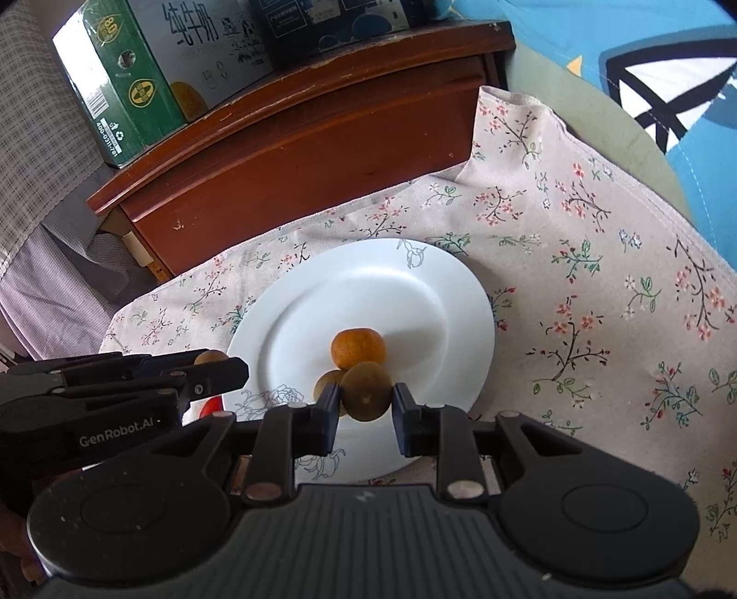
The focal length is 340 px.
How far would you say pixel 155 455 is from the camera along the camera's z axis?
0.060 metres

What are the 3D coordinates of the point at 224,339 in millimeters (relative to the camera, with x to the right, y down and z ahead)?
(-130, 28, 301)

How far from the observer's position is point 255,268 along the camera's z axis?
34.9 centimetres

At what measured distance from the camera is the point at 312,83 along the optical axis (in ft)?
0.821

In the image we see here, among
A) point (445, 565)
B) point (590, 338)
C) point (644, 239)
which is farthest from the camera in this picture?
point (590, 338)

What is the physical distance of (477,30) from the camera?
217 millimetres

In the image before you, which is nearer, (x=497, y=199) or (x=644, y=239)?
(x=644, y=239)

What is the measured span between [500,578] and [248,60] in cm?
56.2

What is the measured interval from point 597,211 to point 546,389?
0.422 ft

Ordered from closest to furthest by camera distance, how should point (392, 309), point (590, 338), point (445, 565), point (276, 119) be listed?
point (445, 565) → point (590, 338) → point (392, 309) → point (276, 119)

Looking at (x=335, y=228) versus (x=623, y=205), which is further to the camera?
(x=335, y=228)

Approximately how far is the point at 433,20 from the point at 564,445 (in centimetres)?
54.2

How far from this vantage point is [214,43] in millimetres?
297

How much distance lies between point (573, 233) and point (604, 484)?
0.240 metres

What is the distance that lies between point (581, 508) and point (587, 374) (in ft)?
0.537

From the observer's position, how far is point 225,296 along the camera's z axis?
35.0cm

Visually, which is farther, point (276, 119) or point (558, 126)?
point (276, 119)

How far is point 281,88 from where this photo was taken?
0.250 meters

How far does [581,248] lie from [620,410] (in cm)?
13.2

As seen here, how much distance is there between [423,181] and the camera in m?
0.338

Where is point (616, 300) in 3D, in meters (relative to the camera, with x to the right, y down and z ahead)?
(0.176, -0.007, 0.192)

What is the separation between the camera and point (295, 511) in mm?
51

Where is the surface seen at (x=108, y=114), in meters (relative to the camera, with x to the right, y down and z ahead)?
(-0.266, -0.203, 0.237)
